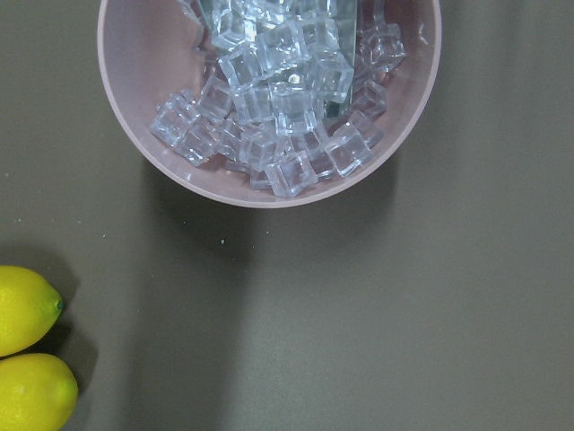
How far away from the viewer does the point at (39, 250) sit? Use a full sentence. The camera sees the point at (39, 250) at a depth of 34.6 cm.
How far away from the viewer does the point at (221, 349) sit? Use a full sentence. The camera sees the point at (221, 349) at a depth of 34.0 cm.
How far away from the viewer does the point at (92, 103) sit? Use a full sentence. The camera sees the point at (92, 103) at a depth of 34.4 cm.
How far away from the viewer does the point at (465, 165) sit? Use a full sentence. The camera sees the point at (465, 165) at a depth of 33.1 cm.
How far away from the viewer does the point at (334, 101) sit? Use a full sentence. The camera sees the point at (334, 101) at a depth of 25.7 cm.
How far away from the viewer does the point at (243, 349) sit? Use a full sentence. The camera sees the point at (243, 349) at a depth of 33.9 cm.
